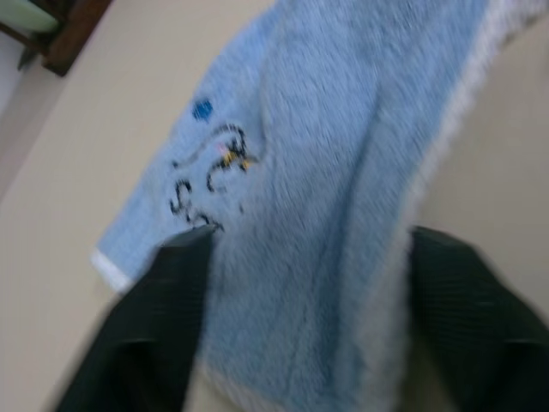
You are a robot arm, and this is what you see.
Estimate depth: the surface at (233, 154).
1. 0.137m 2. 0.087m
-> 1. 0.137m
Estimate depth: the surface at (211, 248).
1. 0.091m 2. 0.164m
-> 1. 0.091m
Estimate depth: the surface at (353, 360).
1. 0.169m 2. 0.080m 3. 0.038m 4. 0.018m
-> 2. 0.080m
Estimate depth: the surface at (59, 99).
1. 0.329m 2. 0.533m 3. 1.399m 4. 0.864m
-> 1. 0.329m
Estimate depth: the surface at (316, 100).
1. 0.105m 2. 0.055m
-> 1. 0.105m
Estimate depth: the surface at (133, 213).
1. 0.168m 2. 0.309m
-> 1. 0.168m
